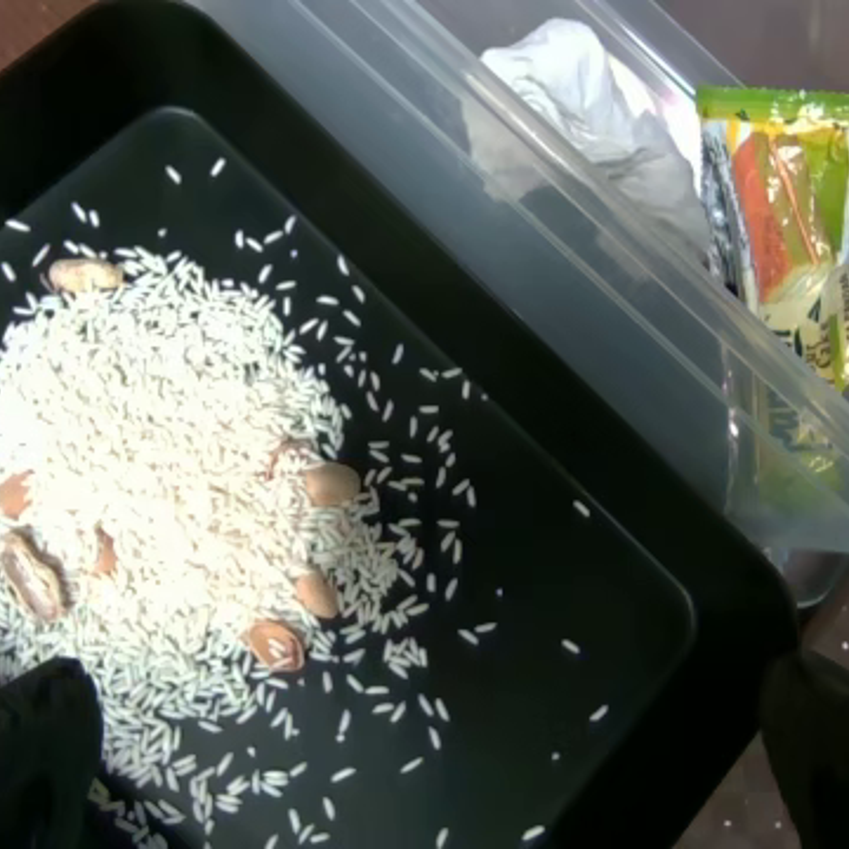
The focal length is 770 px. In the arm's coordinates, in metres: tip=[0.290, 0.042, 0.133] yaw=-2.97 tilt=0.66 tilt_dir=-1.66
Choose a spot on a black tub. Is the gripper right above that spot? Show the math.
Black tub: at (609, 472)
Going straight down, the gripper lands at: (329, 618)
Error right in the image ≈ 0.084 m
Error up in the image ≈ 0.045 m
Image right, in the arm's axes = (cos(yaw), sin(yaw)) = (cos(-2.97), sin(-2.97)) = (-0.985, -0.171)
Image up, in the arm's axes = (-sin(yaw), cos(yaw)) = (0.171, -0.985)
Move = error right × image right + error up × image up = 0.084 × (-0.985, -0.171) + 0.045 × (0.171, -0.985) = (-0.075, -0.059) m
Goal = tip + move = (0.290, 0.042) + (-0.075, -0.059) = (0.215, -0.017) m
Distance to move = √((-0.075)² + (-0.059)²) = 0.095 m
Lined up (within 0.02 m)? 0.095 ≥ 0.02, so no
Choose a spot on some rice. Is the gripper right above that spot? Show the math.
Rice: at (109, 449)
Going straight down, the gripper lands at: (329, 618)
Error right in the image ≈ -0.066 m
Error up in the image ≈ 0.048 m
Image right, in the arm's axes = (cos(yaw), sin(yaw)) = (cos(-2.97), sin(-2.97)) = (-0.985, -0.171)
Image up, in the arm's axes = (-sin(yaw), cos(yaw)) = (0.171, -0.985)
Move = error right × image right + error up × image up = -0.066 × (-0.985, -0.171) + 0.048 × (0.171, -0.985) = (0.073, -0.036) m
Goal = tip + move = (0.290, 0.042) + (0.073, -0.036) = (0.363, 0.006) m
Distance to move = √(0.073² + (-0.036)²) = 0.081 m
Lined up (within 0.02 m)? 0.081 ≥ 0.02, so no
